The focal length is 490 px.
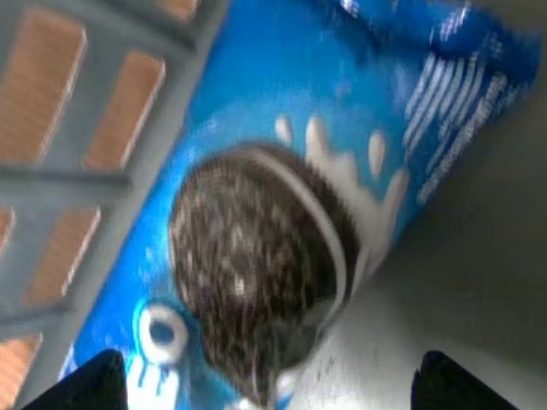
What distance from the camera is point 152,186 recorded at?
0.364ft

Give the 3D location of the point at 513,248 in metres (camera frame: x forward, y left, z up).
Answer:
(0.104, -0.051, -0.009)

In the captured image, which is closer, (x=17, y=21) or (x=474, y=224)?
(x=17, y=21)

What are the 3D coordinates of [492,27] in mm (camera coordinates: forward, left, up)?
(92, -41, 33)

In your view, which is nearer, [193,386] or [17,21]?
[17,21]

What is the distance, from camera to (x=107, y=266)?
0.387 ft

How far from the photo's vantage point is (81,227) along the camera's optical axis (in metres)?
0.107

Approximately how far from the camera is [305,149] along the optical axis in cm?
9.3

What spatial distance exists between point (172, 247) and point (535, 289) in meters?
0.077

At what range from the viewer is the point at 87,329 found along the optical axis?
0.121 meters

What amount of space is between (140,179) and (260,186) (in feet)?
0.108

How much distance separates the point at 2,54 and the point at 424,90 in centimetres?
7.3

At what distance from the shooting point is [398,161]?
0.312 feet

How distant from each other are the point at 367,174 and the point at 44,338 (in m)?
0.087

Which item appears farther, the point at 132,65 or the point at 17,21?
the point at 132,65

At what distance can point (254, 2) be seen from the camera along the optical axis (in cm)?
10.0

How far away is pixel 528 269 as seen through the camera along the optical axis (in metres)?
0.103

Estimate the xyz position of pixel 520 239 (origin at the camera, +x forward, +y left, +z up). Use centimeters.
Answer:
(10.4, -5.2, -0.7)

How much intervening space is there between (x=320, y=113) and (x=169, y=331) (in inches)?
2.28

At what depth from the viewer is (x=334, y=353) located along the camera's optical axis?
0.117 m
